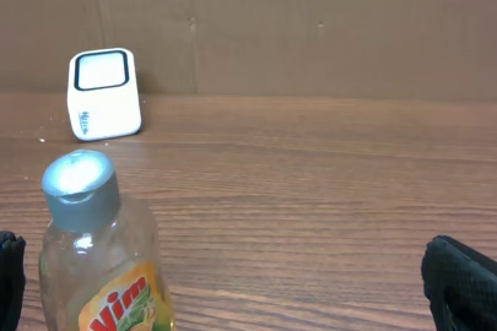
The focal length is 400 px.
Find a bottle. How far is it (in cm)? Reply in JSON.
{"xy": [104, 292], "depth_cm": 18.2}
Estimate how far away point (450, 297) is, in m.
0.08
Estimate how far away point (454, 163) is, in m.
0.45
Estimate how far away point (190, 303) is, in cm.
29.7
